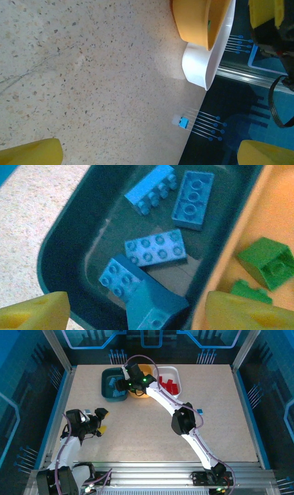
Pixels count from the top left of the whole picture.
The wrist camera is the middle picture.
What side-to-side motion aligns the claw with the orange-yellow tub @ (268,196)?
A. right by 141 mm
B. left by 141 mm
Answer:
A
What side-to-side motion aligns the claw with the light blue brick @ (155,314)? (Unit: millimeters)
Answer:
Right by 14 mm.
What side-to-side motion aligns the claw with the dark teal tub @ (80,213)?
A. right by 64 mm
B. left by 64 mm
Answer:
B
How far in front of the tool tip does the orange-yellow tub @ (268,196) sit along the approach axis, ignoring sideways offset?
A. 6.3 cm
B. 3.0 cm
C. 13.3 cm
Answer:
C
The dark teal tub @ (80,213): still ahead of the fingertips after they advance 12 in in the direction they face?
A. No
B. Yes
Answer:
A
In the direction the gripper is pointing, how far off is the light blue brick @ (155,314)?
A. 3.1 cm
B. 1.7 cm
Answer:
A
